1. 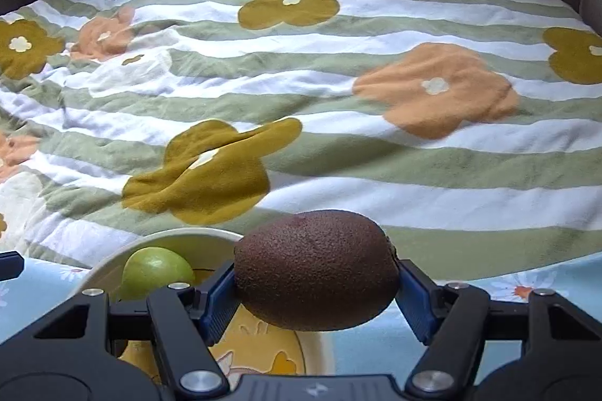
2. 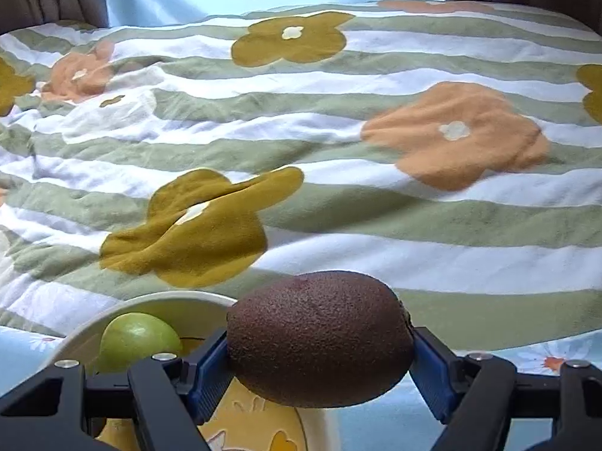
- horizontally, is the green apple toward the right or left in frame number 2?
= left
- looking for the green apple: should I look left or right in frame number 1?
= left
